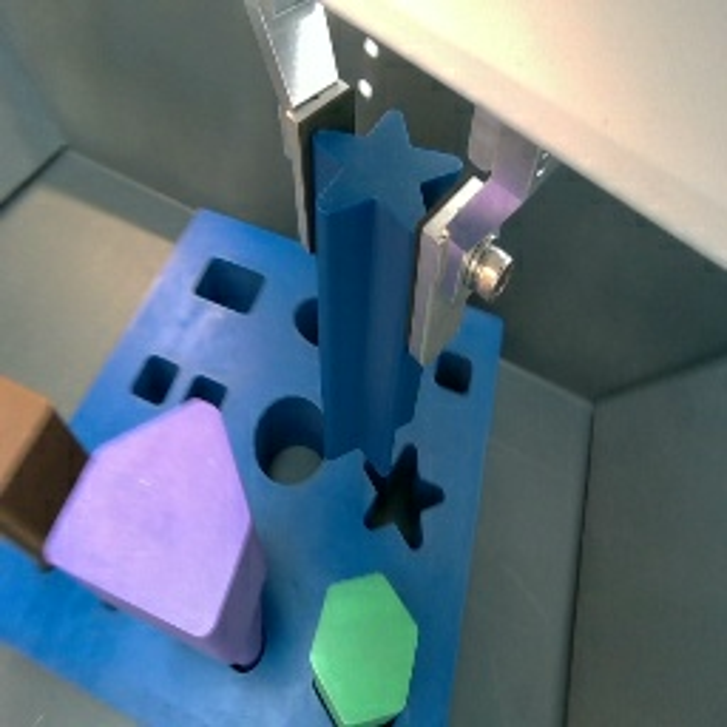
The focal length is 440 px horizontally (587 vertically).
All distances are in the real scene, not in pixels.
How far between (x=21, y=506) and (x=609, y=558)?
296mm

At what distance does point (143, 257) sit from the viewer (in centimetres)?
37.6

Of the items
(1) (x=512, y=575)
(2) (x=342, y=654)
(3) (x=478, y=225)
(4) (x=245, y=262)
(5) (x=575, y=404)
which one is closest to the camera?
(3) (x=478, y=225)

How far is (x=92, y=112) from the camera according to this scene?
1.317ft

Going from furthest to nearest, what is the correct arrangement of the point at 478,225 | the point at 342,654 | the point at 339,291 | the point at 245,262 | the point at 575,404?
the point at 575,404 > the point at 245,262 > the point at 342,654 > the point at 339,291 > the point at 478,225

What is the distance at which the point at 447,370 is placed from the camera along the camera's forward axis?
0.996ft

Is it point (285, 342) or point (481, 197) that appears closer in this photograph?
point (481, 197)

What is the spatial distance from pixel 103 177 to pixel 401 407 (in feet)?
1.275

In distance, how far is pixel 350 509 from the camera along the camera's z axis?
0.785 ft

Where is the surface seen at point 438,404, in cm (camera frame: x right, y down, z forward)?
(5.1, 1.9, 27.0)

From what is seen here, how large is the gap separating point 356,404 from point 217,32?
10.29 inches

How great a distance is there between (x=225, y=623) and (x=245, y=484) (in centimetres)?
11.6

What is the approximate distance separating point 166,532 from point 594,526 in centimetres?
26.4

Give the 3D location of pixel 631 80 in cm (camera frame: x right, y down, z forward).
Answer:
(4.0, -3.0, 6.3)

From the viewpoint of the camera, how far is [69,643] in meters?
0.205

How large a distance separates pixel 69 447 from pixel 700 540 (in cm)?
30.2

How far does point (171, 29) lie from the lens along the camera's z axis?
1.084 feet

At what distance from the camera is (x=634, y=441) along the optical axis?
0.953 feet

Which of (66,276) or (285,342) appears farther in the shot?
(66,276)

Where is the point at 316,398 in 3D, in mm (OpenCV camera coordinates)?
(-23, 16, 267)

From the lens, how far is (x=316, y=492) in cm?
24.2

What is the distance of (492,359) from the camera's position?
28.8 centimetres

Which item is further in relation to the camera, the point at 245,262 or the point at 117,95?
the point at 117,95
